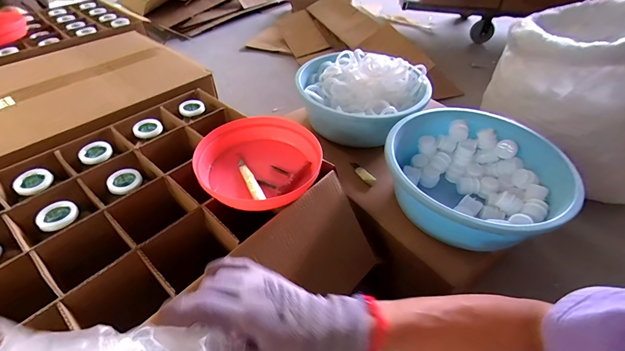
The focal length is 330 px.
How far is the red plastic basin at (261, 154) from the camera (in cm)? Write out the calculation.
Edges: (191, 162), (322, 161)
Physical size parallel to the image plane ≈ 24.9 cm
Size in pixels = √((322 − 191)² + (162 − 161)²) = 131 px
Depth = focal length × physical size ÷ size in pixels = 330 × 24.9 ÷ 131 = 62.7 cm
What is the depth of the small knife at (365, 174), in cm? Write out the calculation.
Edges: (350, 163), (374, 183)
Physical size parallel to the image plane ≈ 8.1 cm
Size in pixels = √((374 − 350)² + (183 − 163)²) = 31 px
Depth = focal length × physical size ÷ size in pixels = 330 × 8.1 ÷ 31 = 86.2 cm
